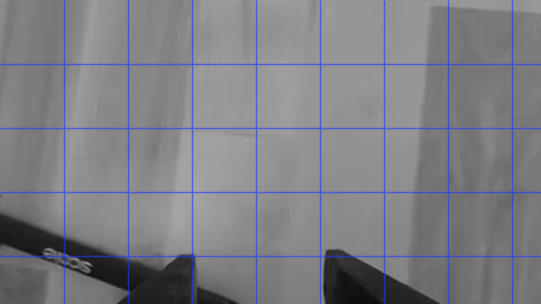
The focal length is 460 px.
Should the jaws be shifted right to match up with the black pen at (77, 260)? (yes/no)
No
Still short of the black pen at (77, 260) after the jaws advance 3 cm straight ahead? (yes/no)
Yes
